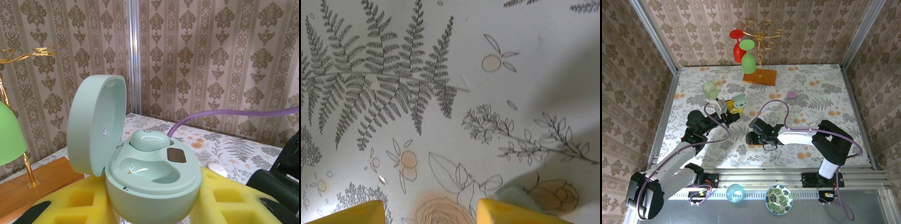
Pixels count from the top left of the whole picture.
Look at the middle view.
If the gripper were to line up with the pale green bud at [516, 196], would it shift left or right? right
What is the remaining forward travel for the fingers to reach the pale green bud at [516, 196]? 0.5 centimetres
